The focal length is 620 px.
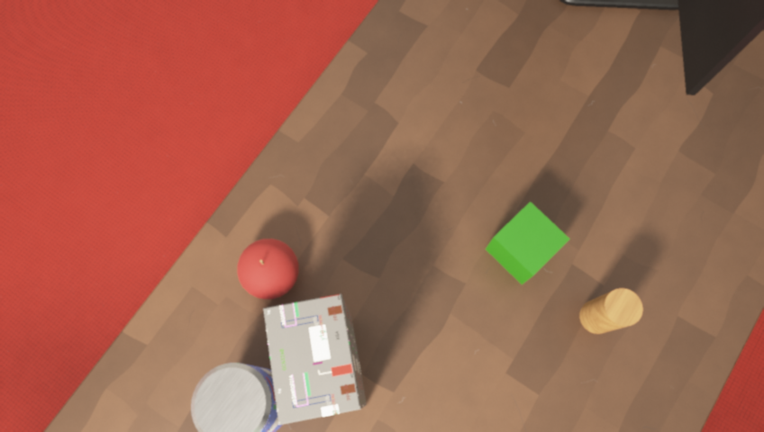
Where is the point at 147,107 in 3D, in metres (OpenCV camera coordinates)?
(-0.656, -0.304, 1.744)

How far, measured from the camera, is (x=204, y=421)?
1.651 ft

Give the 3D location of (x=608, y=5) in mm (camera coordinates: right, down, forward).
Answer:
(269, -250, 741)

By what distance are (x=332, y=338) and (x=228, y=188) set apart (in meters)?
1.266

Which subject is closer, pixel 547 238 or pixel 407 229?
pixel 547 238

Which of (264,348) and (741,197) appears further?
(741,197)

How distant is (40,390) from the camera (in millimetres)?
1537

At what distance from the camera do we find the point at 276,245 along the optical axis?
2.028 ft

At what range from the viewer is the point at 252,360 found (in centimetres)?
63.5

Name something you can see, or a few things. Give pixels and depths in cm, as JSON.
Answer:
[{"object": "cylinder", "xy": [611, 311], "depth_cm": 57.1}, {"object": "box", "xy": [313, 359], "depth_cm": 47.7}]

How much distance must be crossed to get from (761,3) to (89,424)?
27.20 inches

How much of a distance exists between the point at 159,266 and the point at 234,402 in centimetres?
120.4

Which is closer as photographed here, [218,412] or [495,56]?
[218,412]

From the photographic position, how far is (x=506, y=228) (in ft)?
2.025

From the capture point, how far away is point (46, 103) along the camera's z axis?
174.9cm

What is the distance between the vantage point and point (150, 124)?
1.730 m

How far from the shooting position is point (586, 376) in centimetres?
63.0

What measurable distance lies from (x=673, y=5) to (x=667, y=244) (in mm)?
290
